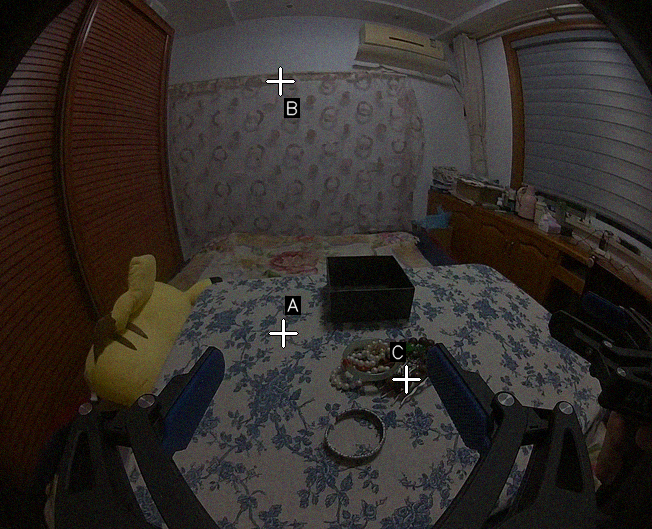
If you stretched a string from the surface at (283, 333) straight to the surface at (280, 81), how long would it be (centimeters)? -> ~219.5 centimetres
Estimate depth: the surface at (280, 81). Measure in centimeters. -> ~164.2 centimetres
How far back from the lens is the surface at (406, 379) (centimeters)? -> ~25.0 centimetres
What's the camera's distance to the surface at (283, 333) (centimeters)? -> ~36.1 centimetres
